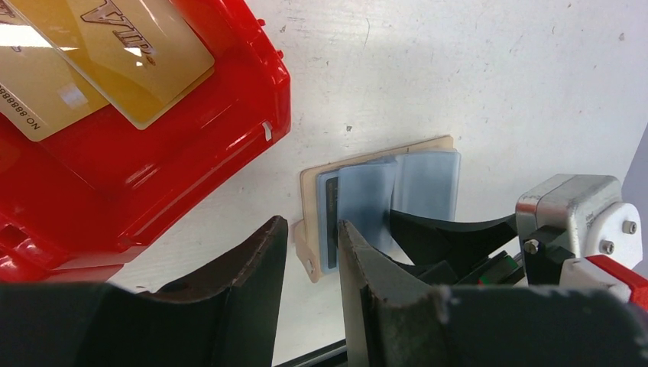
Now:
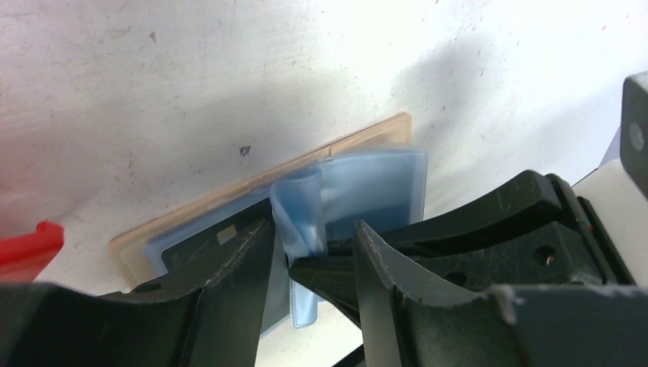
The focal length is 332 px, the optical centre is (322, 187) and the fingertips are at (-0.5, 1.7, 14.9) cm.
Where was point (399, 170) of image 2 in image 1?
[446, 166]
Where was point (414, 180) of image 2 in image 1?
[455, 175]
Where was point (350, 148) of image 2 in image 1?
[418, 149]
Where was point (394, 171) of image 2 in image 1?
[441, 169]
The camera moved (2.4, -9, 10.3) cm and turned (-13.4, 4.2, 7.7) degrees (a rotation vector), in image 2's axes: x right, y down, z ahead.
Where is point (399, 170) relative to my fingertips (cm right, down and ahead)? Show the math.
In image 1: (446, 166)
Lens distortion: small
Without the rotation = (446, 166) rotated by (13.4, -4.2, -7.7) degrees = (415, 72)
Disparity in y = 72 − 170 = -98 px
Pixels from centre = 72 − 187 = -115 px
Depth = (focal length × move down − pixels from centre × move ahead) / disparity = (332 × (-9) − (-115) × 10.3) / (-98) = (-2988 − (-1184.5)) / (-98) = -1803.5 / (-98) = 18.4 cm
Right of the camera = (x − centre x) × depth / focal length = (399 − 322) × 18.4 / 332 = 4.3 cm
Down from the camera = (y − centre y) × depth / focal length = (170 − 187) × 18.4 / 332 = -0.9 cm
Offset = (right, down, depth) − fingertips = (4.3, -0.9, 18.4) − (-0.5, 1.7, 14.9) = (4.8, -2.6, 3.5) cm
Between the fingers? no
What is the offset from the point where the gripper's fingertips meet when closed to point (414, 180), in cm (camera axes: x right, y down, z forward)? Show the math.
In image 1: (455, 175)
Lens distortion: small
Without the rotation = (455, 175) rotated by (13.4, -4.2, -7.7) degrees = (424, 80)
Disparity in y = 80 − 180 = -100 px
Pixels from centre = 80 − 187 = -107 px
Depth = (focal length × move down − pixels from centre × move ahead) / disparity = (332 × (-9) − (-107) × 10.3) / (-100) = (-2988 − (-1102.1)) / (-100) = -1885.9 / (-100) = 18.9 cm
Right of the camera = (x − centre x) × depth / focal length = (414 − 322) × 18.9 / 332 = 5.2 cm
Down from the camera = (y − centre y) × depth / focal length = (180 − 187) × 18.9 / 332 = -0.4 cm
Offset = (right, down, depth) − fingertips = (5.2, -0.4, 18.9) − (-0.5, 1.7, 14.9) = (5.7, -2.1, 4.0) cm
Between the fingers? no
